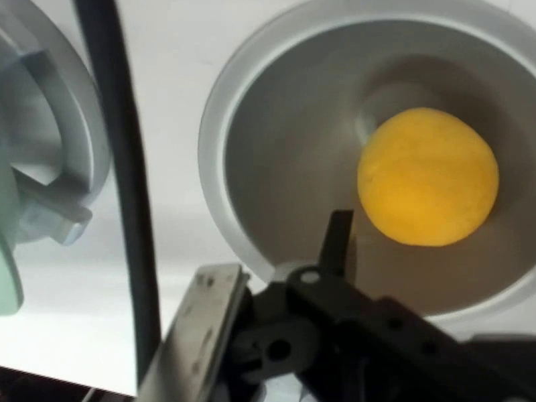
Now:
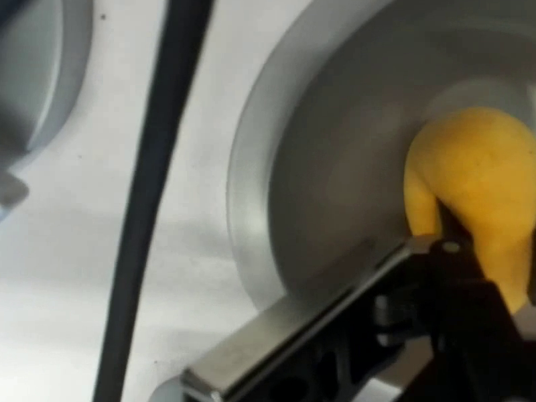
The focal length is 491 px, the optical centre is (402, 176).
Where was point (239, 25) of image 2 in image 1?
[180, 106]
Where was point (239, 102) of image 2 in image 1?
[193, 149]
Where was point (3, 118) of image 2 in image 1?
[73, 177]
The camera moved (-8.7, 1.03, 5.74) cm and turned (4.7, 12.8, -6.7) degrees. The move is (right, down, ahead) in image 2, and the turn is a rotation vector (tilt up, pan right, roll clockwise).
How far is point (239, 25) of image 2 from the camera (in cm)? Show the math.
In image 1: (180, 106)
Lens distortion: small
With the camera's turn undone = (180, 106) rotated by (-4.7, -12.8, 6.7) degrees = (43, 104)
Parallax in x = 43 − 239 = -196 px
Pixels from centre = 43 − 402 = -359 px
Depth = (focal length × move right − pixels from centre × move ahead) ÷ parallax = (491 × (-8.7) − (-359) × 5.74) ÷ (-196) = (-4271.7 − (-2060.66)) ÷ (-196) = -2211.04 ÷ (-196) = 11.3 cm
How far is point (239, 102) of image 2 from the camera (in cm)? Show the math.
In image 1: (193, 149)
Lens distortion: small
With the camera's turn undone = (193, 149) rotated by (-4.7, -12.8, 6.7) degrees = (51, 154)
Parallax in x = 51 − 239 = -188 px
Pixels from centre = 51 − 402 = -351 px
Depth = (focal length × move right − pixels from centre × move ahead) ÷ parallax = (491 × (-8.7) − (-351) × 5.74) ÷ (-188) = (-4271.7 − (-2014.74)) ÷ (-188) = -2256.96 ÷ (-188) = 12.0 cm
